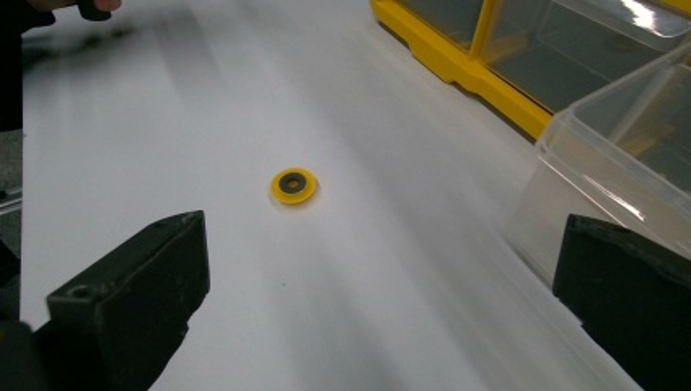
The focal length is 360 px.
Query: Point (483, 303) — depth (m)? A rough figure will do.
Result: 0.19 m.
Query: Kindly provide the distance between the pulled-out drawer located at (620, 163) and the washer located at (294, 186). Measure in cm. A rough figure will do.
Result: 17 cm.
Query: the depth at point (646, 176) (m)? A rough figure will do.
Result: 0.11 m.
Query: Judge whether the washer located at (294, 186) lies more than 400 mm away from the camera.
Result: No.
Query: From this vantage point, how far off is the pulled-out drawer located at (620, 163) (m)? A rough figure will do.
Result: 0.11 m.
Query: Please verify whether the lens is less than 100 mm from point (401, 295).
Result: No.
